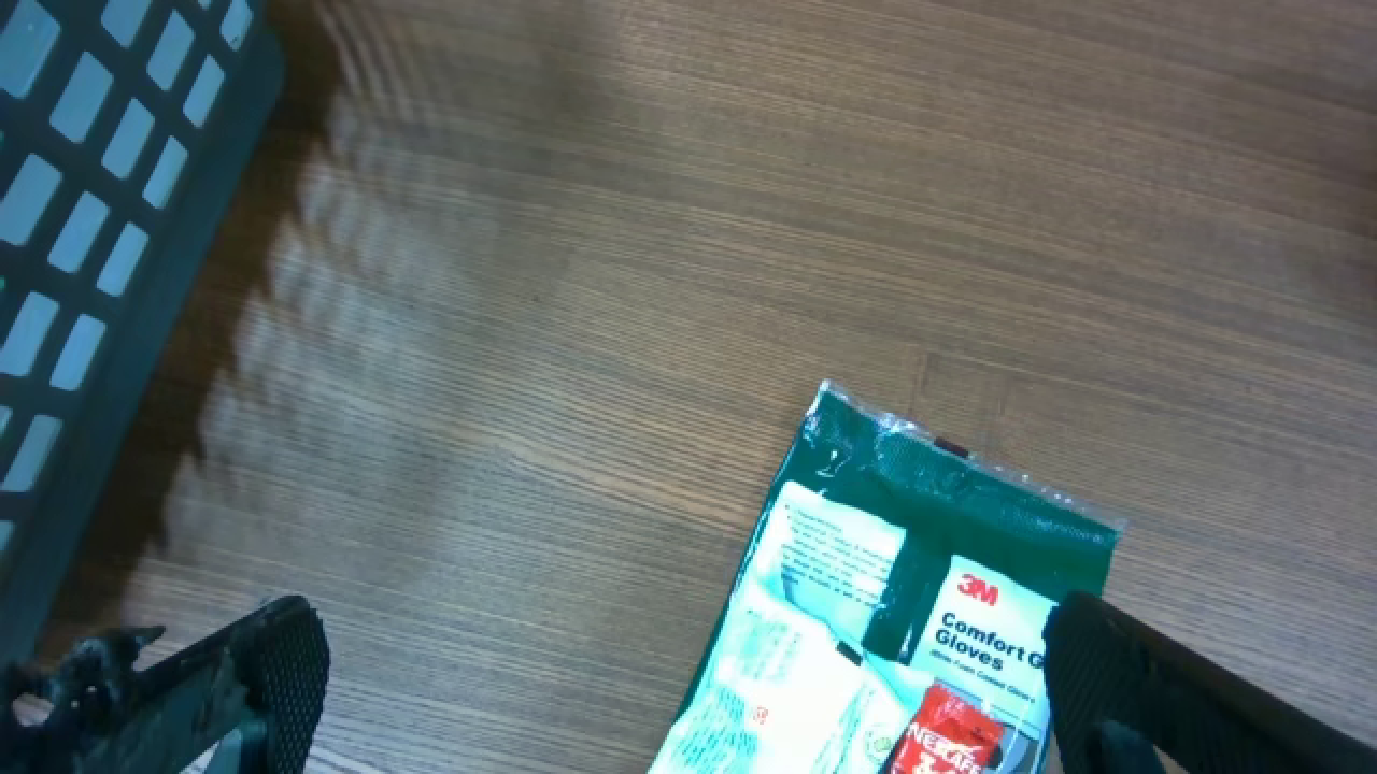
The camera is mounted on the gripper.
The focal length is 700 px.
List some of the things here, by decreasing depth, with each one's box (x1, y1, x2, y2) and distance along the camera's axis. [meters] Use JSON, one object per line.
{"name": "green glove package", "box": [652, 383, 1119, 774], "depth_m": 0.268}
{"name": "white plastic packet", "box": [650, 583, 863, 774], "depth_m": 0.258}
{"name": "white plastic packet", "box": [822, 658, 912, 774], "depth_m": 0.254}
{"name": "gray plastic basket", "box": [0, 0, 282, 664], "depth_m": 0.235}

